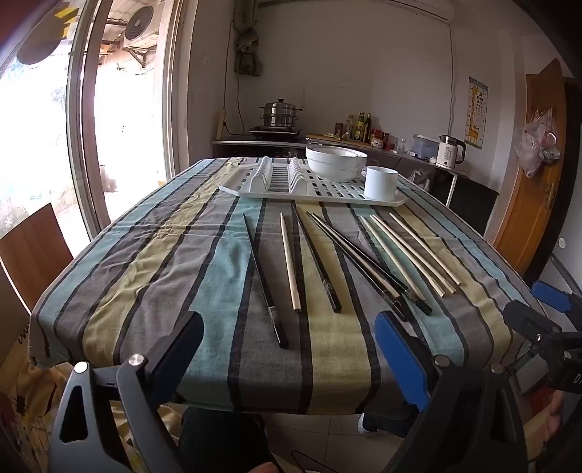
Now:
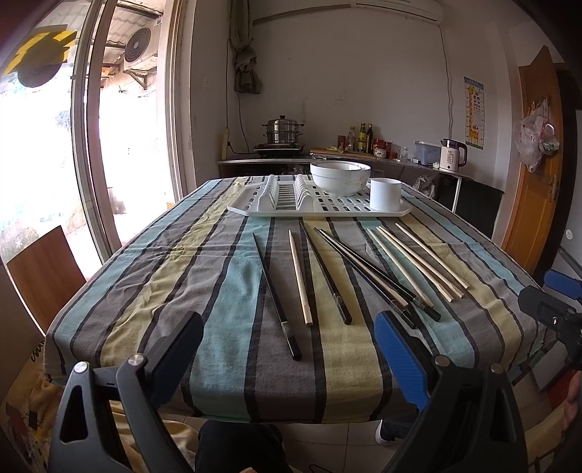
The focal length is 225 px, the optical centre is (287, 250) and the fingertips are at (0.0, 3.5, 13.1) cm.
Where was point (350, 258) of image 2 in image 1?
[342, 244]
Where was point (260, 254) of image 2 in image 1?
[250, 235]
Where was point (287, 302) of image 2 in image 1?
[275, 287]
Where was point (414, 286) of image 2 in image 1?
[406, 277]
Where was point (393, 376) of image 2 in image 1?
[385, 371]
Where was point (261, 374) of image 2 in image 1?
[245, 361]
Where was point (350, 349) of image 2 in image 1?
[338, 338]
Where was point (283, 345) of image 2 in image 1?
[269, 332]
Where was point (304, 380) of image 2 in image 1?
[290, 369]
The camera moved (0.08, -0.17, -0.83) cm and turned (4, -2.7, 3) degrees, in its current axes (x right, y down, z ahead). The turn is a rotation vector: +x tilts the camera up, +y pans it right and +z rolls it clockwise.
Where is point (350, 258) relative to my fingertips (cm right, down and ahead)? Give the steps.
Match in image 1: (342, 244)
Lens distortion: small
Corrected for the turn = (342, 244) rotated by (-4, 2.7, -3) degrees = (353, 257)
Disparity in x = 353 - 350 = 3 px, too small to triangulate
Estimated depth ≈ 28.7 cm
Right of the camera ≈ 8.3 cm
Down from the camera ≈ 1.0 cm
From the fingertips = (right, down, depth) - fingertips = (8.3, 1.0, 28.7) - (0.0, 3.5, 13.1) = (8.3, -2.5, 15.6) cm
Between the fingers? no
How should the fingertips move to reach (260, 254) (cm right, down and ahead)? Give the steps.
Match in image 1: (250, 235)
Lens distortion: small
Corrected for the turn = (250, 235) rotated by (-4, 2.7, -3) degrees = (261, 252)
Disparity in y = 252 - 254 = -2 px, too small to triangulate
Estimated depth ≈ 29.8 cm
Right of the camera = (x - centre x) · depth / focal length = (260 - 287) · 29.8 / 225 = -3.6 cm
Down from the camera = (y - centre y) · depth / focal length = (254 - 250) · 29.8 / 225 = 0.5 cm
From the fingertips = (right, down, depth) - fingertips = (-3.6, 0.5, 29.8) - (0.0, 3.5, 13.1) = (-3.6, -3.0, 16.7) cm
Between the fingers? no
